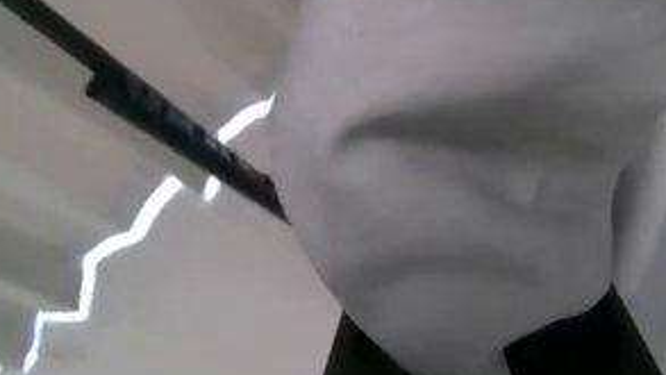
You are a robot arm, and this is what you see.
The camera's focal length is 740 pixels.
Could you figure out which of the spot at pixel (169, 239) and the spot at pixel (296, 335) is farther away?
the spot at pixel (169, 239)
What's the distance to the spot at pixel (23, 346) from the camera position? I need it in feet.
5 feet
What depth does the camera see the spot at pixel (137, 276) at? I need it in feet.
5 feet
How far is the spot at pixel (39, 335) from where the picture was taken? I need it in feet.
5 feet
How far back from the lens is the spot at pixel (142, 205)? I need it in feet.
5 feet
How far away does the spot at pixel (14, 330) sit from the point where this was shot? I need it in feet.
5 feet
